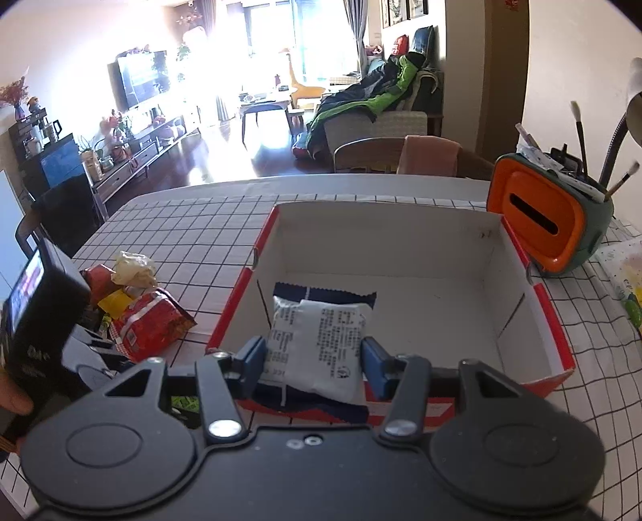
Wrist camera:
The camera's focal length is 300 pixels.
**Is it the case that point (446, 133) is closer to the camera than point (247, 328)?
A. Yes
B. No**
B. No

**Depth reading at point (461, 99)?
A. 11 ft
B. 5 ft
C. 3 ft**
B. 5 ft

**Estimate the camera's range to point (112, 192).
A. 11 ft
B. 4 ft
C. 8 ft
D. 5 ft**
C. 8 ft

